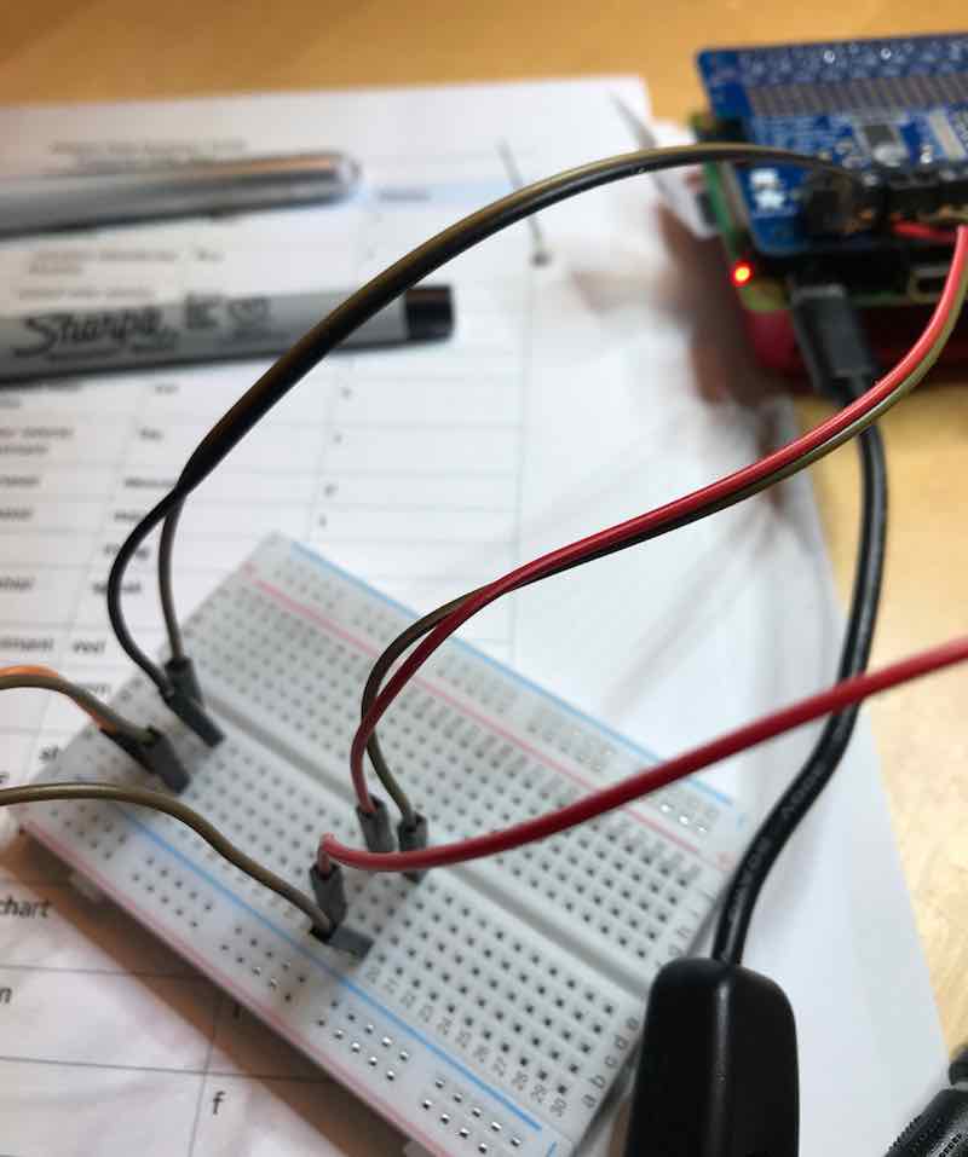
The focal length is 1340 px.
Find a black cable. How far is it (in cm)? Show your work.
Position in the image: (374, 305)
Edge pixels: (108, 577), (767, 148)
Apparent size = √((767 − 108)² + (577 − 148)²) = 786 px
True size ≈ 12.5 cm
Depth = focal length × true size ÷ apparent size = 1340 × 12.5 ÷ 786 = 21.3 cm
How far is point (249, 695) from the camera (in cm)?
28.7
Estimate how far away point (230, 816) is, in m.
0.271
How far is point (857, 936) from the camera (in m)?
0.264
